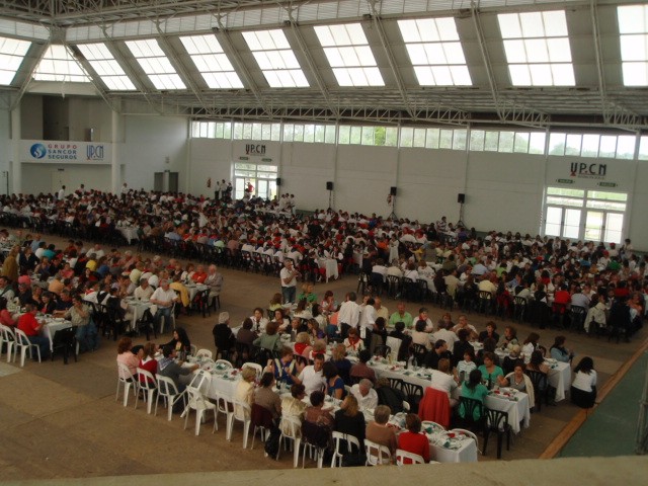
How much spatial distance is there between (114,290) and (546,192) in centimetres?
2125

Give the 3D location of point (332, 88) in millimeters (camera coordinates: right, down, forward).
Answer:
(374, -6708, 27188)

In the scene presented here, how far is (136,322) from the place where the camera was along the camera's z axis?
42.4 feet

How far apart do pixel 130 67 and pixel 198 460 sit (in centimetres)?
2828

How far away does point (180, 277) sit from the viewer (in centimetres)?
1476

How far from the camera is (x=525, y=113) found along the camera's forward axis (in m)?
27.7

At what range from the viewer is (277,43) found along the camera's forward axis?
1017 inches

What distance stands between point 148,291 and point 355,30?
14.2 m

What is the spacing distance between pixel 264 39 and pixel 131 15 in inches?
282

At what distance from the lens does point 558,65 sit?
20.9 m

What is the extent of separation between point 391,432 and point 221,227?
16885 millimetres

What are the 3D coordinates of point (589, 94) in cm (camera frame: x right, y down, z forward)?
(913, -510, 2150)

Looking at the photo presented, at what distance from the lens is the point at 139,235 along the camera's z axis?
2325 cm

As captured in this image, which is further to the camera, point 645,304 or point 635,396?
point 645,304

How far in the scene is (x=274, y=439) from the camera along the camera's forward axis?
7824 mm

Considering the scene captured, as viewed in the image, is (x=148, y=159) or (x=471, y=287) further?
(x=148, y=159)

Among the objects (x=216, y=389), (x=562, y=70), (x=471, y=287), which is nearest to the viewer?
(x=216, y=389)

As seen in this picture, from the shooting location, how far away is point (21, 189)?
34.2 m

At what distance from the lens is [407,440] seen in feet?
22.0

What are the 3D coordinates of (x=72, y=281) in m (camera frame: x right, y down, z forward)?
(-5.51, 0.85, 13.70)

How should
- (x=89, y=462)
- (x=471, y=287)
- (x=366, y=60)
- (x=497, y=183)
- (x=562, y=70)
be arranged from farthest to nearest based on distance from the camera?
(x=497, y=183), (x=366, y=60), (x=562, y=70), (x=471, y=287), (x=89, y=462)

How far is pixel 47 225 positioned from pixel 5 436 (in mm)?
19481

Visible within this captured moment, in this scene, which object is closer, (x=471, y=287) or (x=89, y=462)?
(x=89, y=462)
